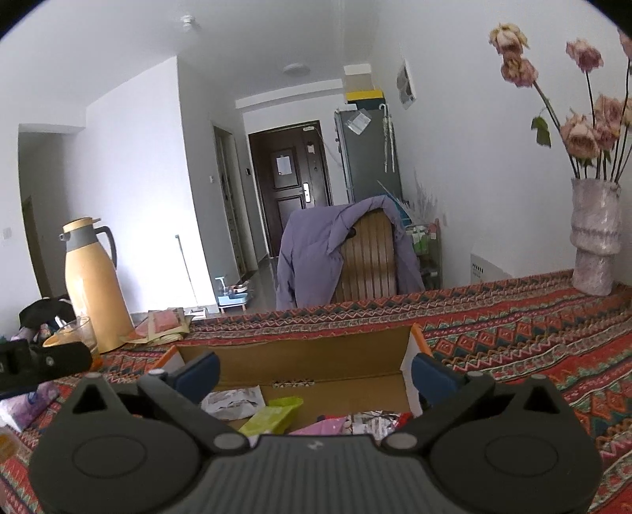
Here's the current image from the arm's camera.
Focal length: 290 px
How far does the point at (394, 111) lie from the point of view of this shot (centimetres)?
Looks like 235 centimetres.
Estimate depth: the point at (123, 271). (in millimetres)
About 2746 millimetres.
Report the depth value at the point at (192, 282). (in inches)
Around 108 inches.
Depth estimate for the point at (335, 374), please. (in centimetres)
The depth is 37 centimetres.
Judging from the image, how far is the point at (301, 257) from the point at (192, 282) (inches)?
About 78 inches, straight-line.
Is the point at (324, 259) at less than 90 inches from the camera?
Yes
